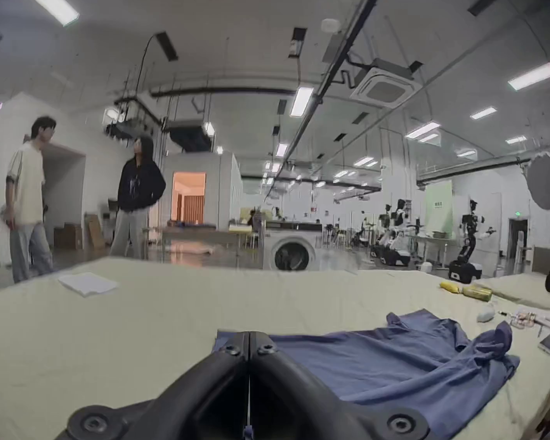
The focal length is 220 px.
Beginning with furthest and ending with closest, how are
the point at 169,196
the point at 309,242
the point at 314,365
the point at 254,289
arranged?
the point at 169,196, the point at 309,242, the point at 254,289, the point at 314,365

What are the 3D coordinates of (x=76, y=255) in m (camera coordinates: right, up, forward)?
(-3.937, -0.622, 3.120)

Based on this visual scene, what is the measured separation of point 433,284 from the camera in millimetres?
940

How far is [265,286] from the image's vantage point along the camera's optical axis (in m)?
0.843

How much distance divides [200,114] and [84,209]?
5.834 meters

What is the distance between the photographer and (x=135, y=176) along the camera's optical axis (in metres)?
1.927

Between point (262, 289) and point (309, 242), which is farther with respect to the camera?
point (309, 242)

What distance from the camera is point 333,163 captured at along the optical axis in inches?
347.76

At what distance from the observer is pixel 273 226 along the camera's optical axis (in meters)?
2.147

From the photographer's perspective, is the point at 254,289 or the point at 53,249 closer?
the point at 254,289

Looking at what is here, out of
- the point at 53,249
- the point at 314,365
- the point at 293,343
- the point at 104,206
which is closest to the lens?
the point at 314,365

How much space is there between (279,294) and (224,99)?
8078 mm

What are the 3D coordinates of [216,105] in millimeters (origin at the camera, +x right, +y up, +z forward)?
(-2100, 4384, 7458)

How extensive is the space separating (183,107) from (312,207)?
20.577 ft

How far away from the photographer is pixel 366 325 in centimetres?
52.4

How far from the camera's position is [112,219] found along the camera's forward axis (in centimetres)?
491.0

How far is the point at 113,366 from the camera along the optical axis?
24.1 centimetres

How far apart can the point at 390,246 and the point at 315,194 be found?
13.803 ft

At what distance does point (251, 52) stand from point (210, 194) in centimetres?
449.6

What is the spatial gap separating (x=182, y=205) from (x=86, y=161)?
11.824 feet

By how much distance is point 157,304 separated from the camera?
0.529 m

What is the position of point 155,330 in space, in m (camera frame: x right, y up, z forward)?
(-0.261, -0.244, 0.394)

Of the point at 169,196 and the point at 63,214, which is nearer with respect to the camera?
the point at 63,214
